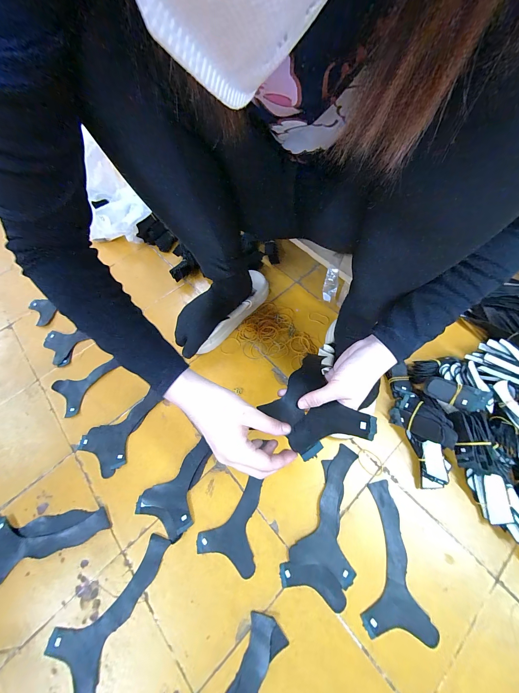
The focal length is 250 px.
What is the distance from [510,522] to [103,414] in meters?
0.707

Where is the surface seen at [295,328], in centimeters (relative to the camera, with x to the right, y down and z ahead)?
(8.3, -4.0, 58.2)

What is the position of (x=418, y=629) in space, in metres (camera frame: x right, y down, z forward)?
(0.217, 0.385, 0.347)

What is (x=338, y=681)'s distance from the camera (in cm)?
32.7

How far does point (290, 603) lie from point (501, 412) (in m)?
0.455

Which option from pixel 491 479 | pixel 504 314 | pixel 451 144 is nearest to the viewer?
pixel 451 144

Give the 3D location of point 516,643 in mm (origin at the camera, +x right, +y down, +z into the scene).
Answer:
(339, 390, 335)

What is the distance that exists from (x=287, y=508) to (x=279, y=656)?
166mm

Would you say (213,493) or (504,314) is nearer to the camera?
(213,493)

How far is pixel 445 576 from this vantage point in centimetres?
37.3

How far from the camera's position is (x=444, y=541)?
0.393 meters

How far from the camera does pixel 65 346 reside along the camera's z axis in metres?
0.588

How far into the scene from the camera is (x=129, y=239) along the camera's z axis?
2.247 feet

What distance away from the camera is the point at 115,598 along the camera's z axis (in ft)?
1.241

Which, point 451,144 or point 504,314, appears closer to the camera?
point 451,144

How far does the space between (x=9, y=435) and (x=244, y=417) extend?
521 mm

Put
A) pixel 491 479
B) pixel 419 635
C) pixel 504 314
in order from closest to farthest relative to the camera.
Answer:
pixel 419 635 → pixel 491 479 → pixel 504 314

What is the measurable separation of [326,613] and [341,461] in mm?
201

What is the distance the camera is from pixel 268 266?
674mm

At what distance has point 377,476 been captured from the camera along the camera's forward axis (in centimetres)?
43.8

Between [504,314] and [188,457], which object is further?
[504,314]

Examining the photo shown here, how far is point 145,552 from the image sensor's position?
0.402 m

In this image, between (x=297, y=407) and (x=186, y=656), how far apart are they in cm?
37.2
